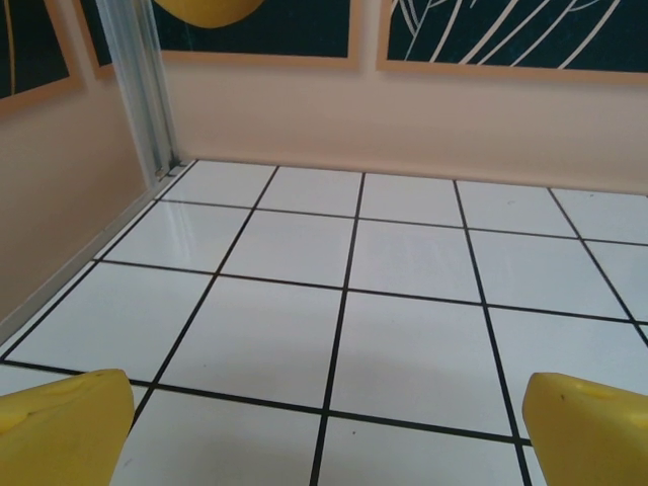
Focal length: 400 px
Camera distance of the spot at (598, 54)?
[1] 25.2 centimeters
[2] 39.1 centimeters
2
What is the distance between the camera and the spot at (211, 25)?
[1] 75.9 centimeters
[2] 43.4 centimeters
2
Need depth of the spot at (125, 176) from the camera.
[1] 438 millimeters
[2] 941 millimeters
1
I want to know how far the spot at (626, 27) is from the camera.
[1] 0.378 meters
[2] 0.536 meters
1
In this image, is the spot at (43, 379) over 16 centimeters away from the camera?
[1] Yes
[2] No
1
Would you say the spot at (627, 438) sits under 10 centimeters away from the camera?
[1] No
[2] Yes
2
